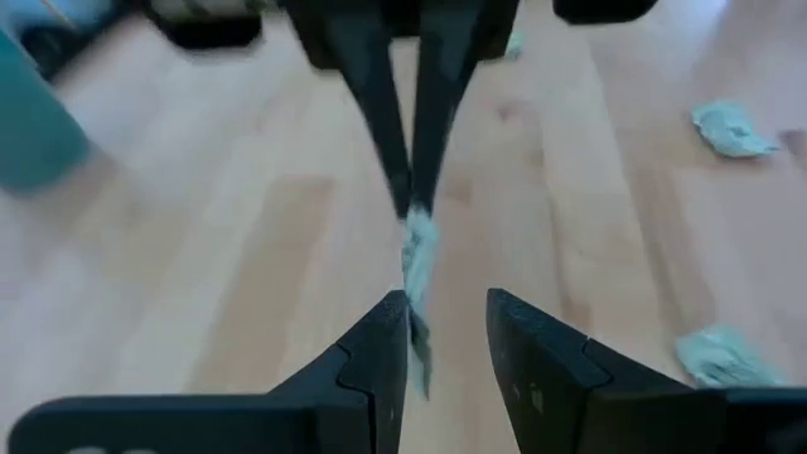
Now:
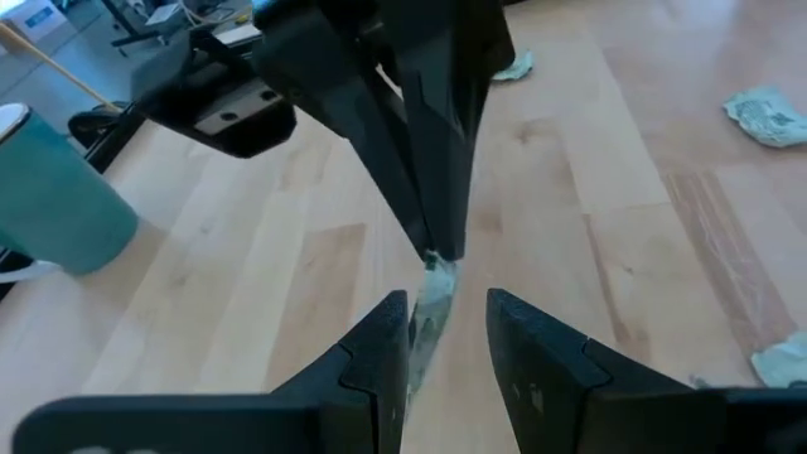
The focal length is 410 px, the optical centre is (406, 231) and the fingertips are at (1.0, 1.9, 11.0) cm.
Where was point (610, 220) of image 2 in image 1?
[572, 204]
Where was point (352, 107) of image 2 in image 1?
[362, 41]
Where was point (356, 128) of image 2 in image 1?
[361, 63]
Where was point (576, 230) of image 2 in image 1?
[540, 210]
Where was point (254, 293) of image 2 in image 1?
[210, 234]
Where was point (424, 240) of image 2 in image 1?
[406, 191]
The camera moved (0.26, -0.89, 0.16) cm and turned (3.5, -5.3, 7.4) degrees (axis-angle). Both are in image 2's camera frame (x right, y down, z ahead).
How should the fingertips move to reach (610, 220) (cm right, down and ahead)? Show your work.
Same point in image 1: (572, 204)
Lens distortion: small
Corrected for the turn = (572, 204) rotated by (-3.5, 5.3, -7.4) degrees = (614, 204)
Disparity in y = 204 - 220 = -16 px
Pixels from centre = 204 - 231 = -27 px
Depth = (focal length * move down - pixels from centre * move ahead) / disparity = (410 * (-0.89) - (-27) * 0.16) / (-16) = (-364.9 - (-4.32)) / (-16) = -360.58 / (-16) = 22.5 cm
Right of the camera = (x - centre x) * depth / focal length = (610 - 406) * 22.5 / 410 = 11.2 cm
Down from the camera = (y - centre y) * depth / focal length = (220 - 231) * 22.5 / 410 = -0.6 cm
From the fingertips = (right, down, depth) - fingertips = (11.2, -0.6, 22.5) - (1.0, 1.9, 11.0) = (10.2, -2.5, 11.5) cm
Is that point where the fingertips would close? no
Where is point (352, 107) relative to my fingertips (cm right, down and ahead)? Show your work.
Same point in image 1: (362, 41)
Lens distortion: small
Corrected for the turn = (362, 41) rotated by (-3.5, 5.3, -7.4) degrees = (379, 76)
Disparity in y = 76 - 107 = -31 px
Pixels from centre = 76 - 231 = -155 px
Depth = (focal length * move down - pixels from centre * move ahead) / disparity = (410 * (-0.89) - (-155) * 0.16) / (-31) = (-364.9 - (-24.8)) / (-31) = -340.1 / (-31) = 11.0 cm
Right of the camera = (x - centre x) * depth / focal length = (352 - 406) * 11.0 / 410 = -1.4 cm
Down from the camera = (y - centre y) * depth / focal length = (107 - 231) * 11.0 / 410 = -3.3 cm
From the fingertips = (right, down, depth) - fingertips = (-1.4, -3.3, 11.0) - (1.0, 1.9, 11.0) = (-2.4, -5.2, 0.0) cm
Is that point where the fingertips would close? no
